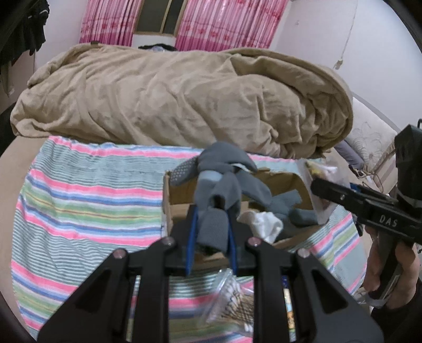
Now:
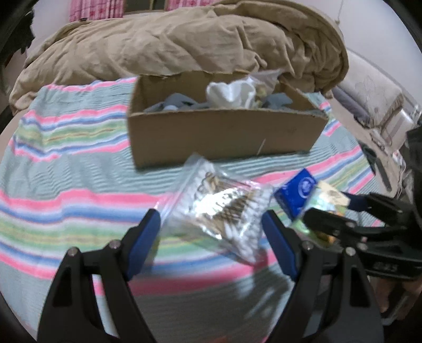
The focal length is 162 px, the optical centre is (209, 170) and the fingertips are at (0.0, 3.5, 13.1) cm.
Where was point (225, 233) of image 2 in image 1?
[244, 328]
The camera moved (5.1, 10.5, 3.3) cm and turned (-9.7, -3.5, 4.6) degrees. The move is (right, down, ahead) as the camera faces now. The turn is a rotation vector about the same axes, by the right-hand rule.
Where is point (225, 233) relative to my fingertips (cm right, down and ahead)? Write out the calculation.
Match in image 1: (244, 328)
Lens distortion: too large to triangulate
Estimated depth ~ 11.4 cm
Right of the camera ~ 1.2 cm
Down from the camera ~ 4.7 cm
Offset = (right, down, depth) - fingertips = (1.2, 4.7, 11.4) - (0.0, 3.5, 13.1) = (1.2, 1.2, -1.7) cm
If I closed now, would that point be between the fingertips? yes
